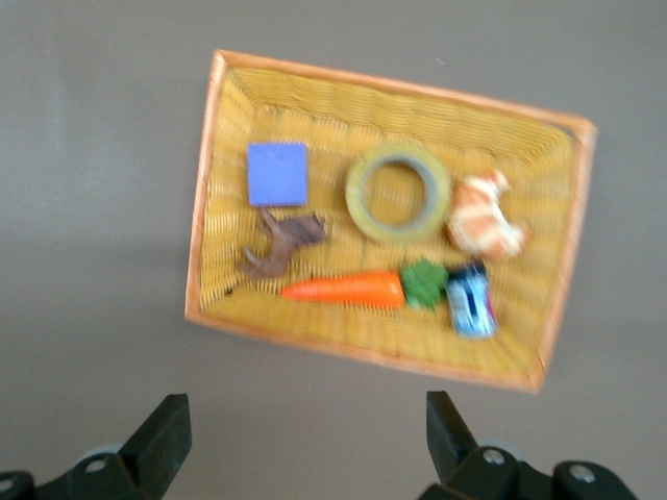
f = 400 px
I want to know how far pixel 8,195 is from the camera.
It's about 48.7 centimetres away.
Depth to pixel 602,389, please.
Roughly 48.5 centimetres.
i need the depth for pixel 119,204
Somewhere near 48.4 centimetres.
